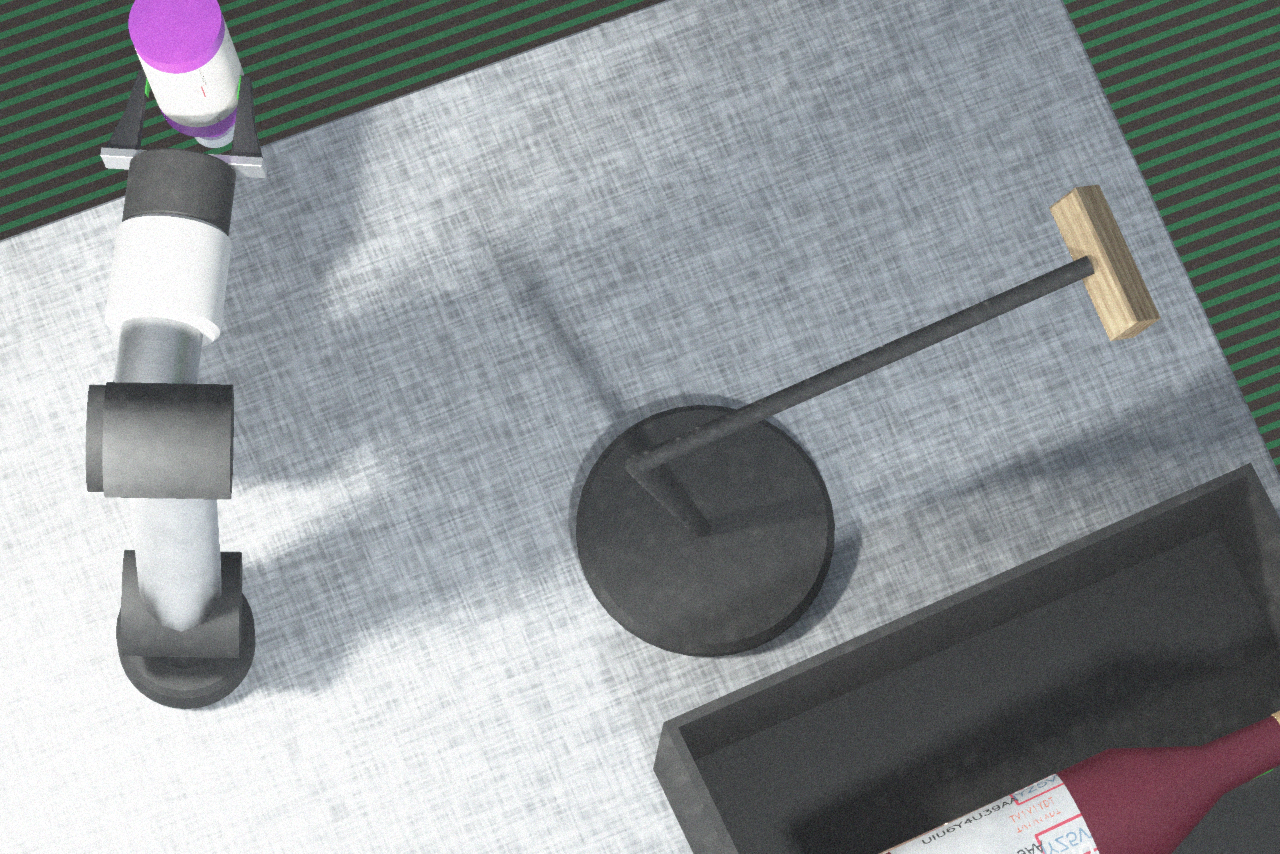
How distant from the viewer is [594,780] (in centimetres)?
331.6

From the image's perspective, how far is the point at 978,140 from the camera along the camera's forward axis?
11.339ft

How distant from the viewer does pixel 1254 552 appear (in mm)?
3323

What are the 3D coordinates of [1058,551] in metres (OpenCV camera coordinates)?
(0.256, 0.076, 3.250)

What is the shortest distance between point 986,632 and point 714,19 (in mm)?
446

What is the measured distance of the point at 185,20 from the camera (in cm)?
321.6

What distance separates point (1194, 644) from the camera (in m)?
3.359

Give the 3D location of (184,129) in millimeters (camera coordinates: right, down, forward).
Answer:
(-283, -185, 3309)

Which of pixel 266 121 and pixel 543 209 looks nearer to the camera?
pixel 543 209

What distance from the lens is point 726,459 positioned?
3.364 metres

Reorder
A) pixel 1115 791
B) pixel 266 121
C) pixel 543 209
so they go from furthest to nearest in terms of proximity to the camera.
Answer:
pixel 266 121
pixel 543 209
pixel 1115 791

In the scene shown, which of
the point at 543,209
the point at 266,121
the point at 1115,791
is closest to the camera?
the point at 1115,791

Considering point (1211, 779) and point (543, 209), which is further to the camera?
point (543, 209)

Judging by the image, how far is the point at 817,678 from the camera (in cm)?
325.6

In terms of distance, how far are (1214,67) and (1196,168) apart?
8.9 centimetres

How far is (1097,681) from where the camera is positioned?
10.987ft

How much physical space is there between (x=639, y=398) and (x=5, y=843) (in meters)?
0.491

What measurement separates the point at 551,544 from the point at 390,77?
994 mm

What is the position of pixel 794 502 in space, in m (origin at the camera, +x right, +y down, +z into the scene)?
(0.098, 0.048, 3.358)

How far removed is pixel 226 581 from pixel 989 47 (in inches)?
25.37

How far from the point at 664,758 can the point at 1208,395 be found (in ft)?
1.451

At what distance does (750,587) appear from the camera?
10.957ft

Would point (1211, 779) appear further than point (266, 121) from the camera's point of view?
No
